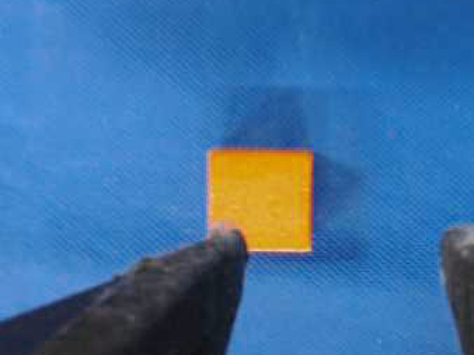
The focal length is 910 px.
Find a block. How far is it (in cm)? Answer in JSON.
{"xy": [261, 188], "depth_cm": 21.9}
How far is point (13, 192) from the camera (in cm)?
24.9
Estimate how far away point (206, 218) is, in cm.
25.0
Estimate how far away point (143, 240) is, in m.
0.250
